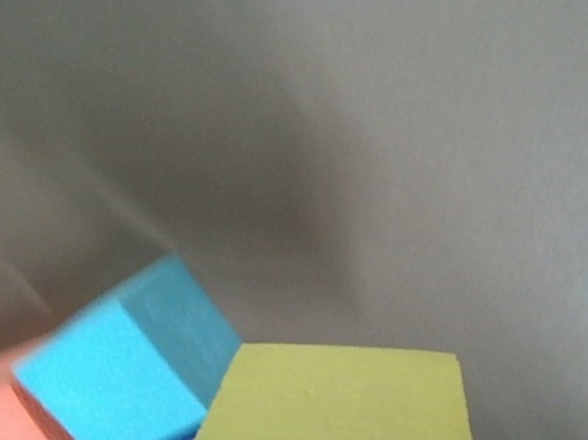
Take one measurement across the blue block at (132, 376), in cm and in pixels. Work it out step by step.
True size ≈ 8.1 cm
Edge pixels: (67, 430), (216, 308)
Apparent size = √((216 - 67)² + (430 - 308)²) = 193 px
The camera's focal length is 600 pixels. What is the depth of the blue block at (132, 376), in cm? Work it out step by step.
Depth = focal length · true size / apparent size = 600 · 8.1 / 193 = 25.2 cm
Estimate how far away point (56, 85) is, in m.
0.26
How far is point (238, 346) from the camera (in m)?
0.29
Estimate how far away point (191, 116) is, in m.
0.26
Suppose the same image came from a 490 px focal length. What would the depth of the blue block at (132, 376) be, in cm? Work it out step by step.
Depth = focal length · true size / apparent size = 490 · 8.1 / 193 = 20.6 cm
